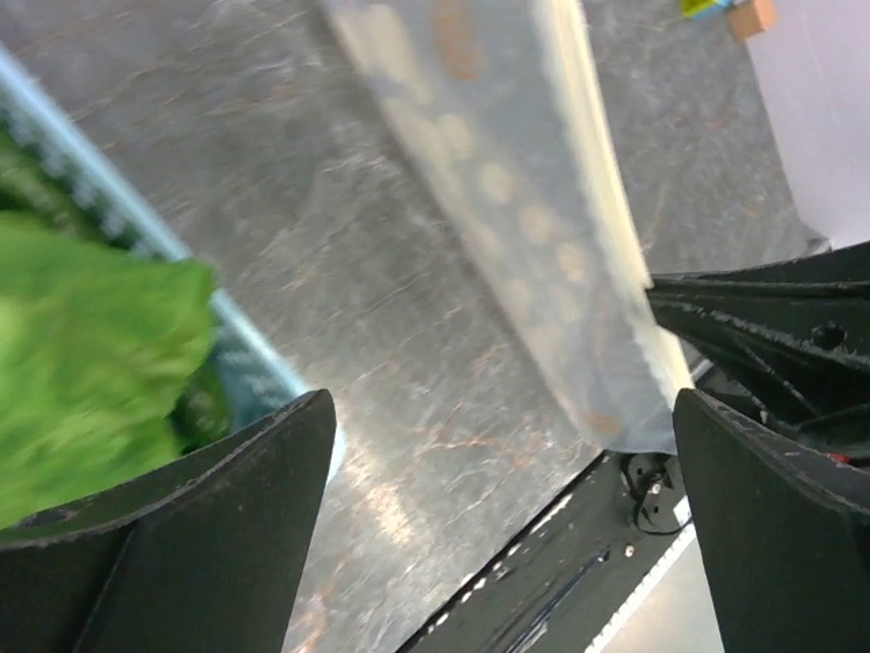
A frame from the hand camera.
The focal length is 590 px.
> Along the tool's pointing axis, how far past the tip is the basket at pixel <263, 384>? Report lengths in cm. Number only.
6.9
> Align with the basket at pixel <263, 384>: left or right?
left
